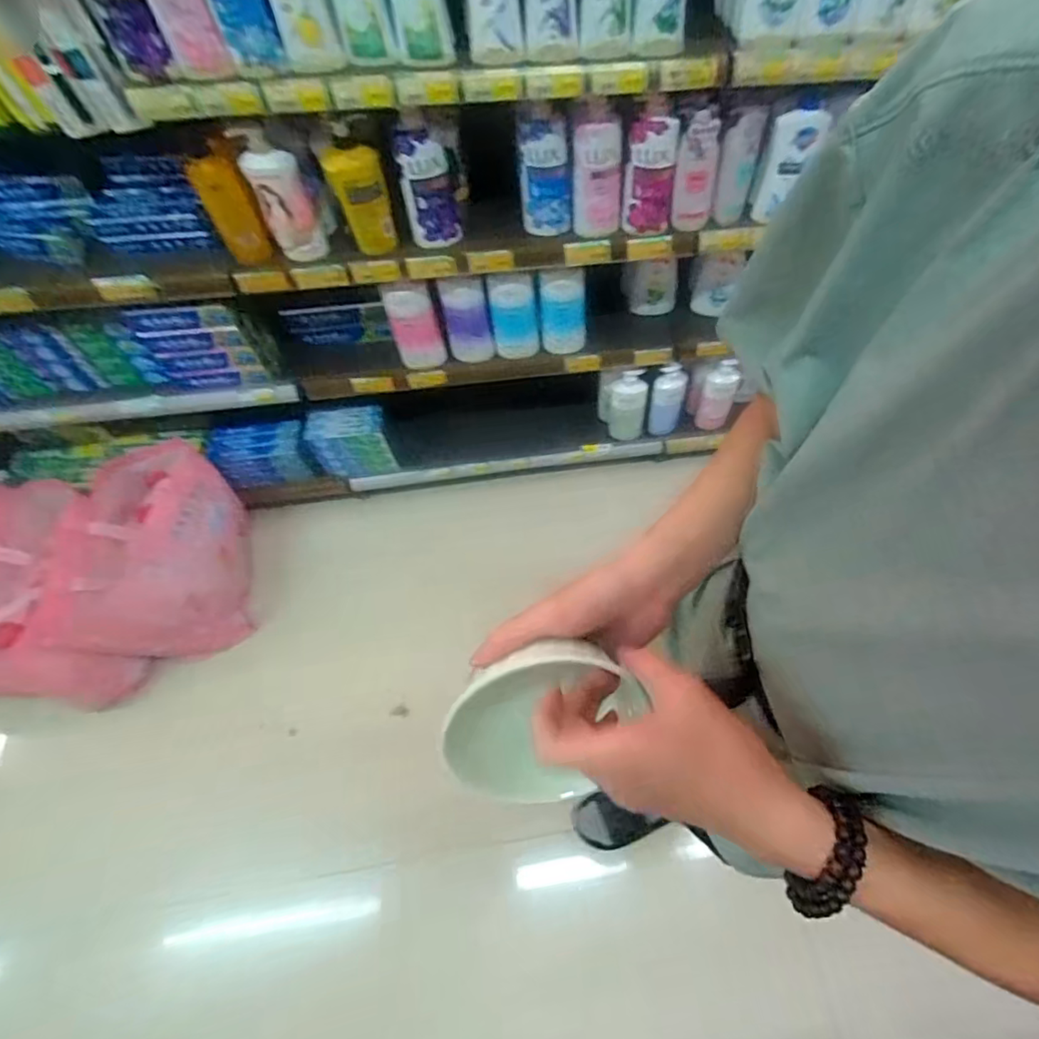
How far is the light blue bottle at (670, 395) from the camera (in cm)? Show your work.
Edge pixels: (674, 363), (660, 437)
Physical size ≈ 20.5 cm
Size in the image = √((674 − 660)² + (437 − 363)²) = 75 px
Focal length ≈ 570 px
Distance = focal length × physical size / size in the image = 570 × 20.5 / 75 = 155.8 cm
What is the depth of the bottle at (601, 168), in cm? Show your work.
Edge pixels: (597, 98), (597, 240)
Physical size ≈ 25.4 cm
Size in the image = 240 − 98 = 142 px
Distance = focal length × physical size / size in the image = 570 × 25.4 / 142 = 102.0 cm
